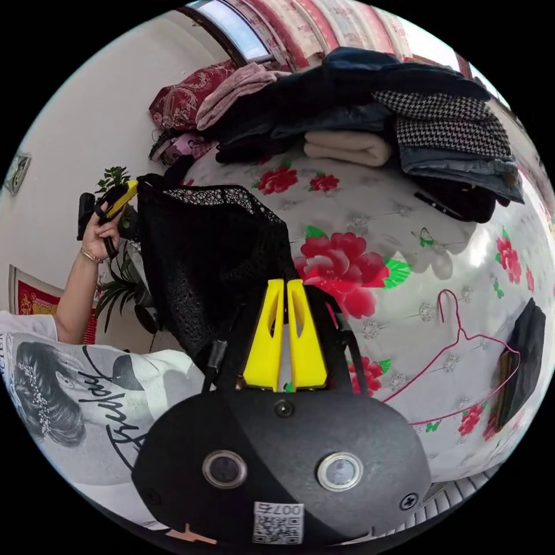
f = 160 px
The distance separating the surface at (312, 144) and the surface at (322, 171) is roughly 0.104 metres.
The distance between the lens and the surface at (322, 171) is 0.423 metres.
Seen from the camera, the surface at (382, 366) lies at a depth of 0.245 metres.
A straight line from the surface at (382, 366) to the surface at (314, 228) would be 0.335 metres long.
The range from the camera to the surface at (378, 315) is 0.275 metres.
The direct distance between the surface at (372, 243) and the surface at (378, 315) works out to 0.157 metres.
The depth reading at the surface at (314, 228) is 0.379 metres.
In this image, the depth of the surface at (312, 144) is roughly 0.398 metres.
